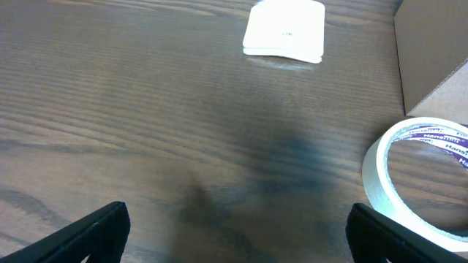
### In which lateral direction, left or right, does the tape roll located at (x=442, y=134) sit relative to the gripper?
I'd say right.

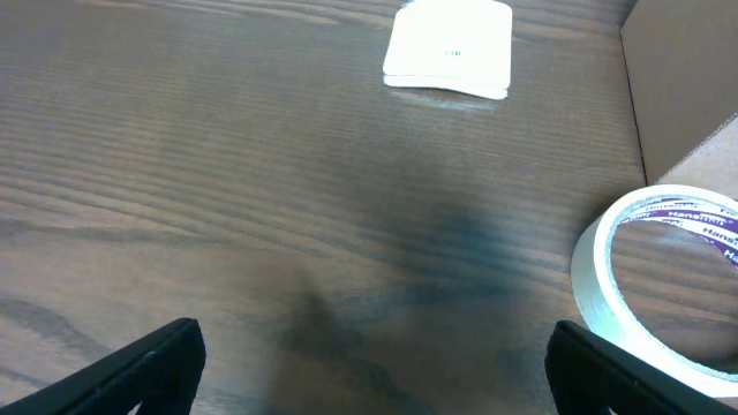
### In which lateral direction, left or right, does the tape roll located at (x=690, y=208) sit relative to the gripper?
I'd say right.

